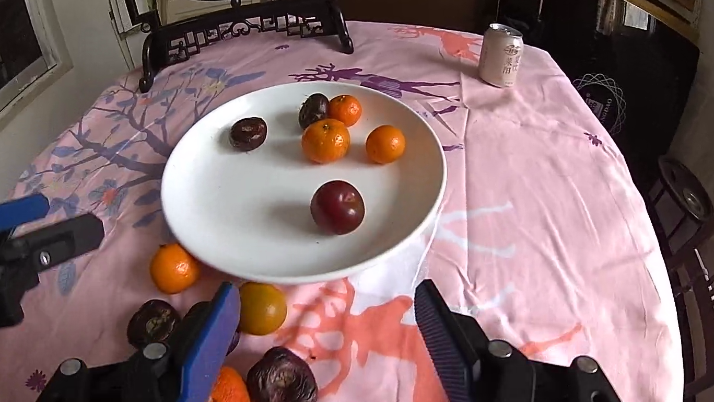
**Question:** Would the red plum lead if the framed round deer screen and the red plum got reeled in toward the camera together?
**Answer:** yes

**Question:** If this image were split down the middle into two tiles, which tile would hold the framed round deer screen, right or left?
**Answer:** left

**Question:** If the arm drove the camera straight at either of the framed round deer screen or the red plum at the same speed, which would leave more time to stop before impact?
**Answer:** the framed round deer screen

